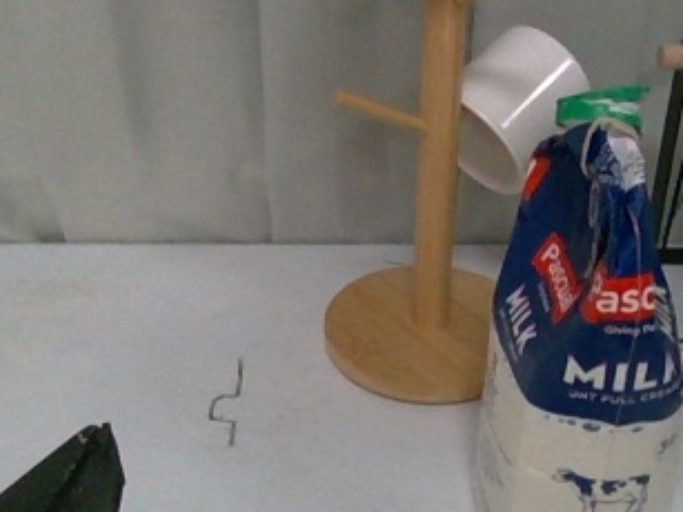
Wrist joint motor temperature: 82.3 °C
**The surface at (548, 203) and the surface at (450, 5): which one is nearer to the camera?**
surface at (548, 203)

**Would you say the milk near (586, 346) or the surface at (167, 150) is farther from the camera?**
surface at (167, 150)

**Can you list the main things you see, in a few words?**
Milk package, white mug, wooden stand, grey curtain

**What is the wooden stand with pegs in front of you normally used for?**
It is normally used for hanging mugs or cups.

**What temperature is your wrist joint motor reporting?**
82.3 °C

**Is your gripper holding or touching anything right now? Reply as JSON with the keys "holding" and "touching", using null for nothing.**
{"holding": null, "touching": null}

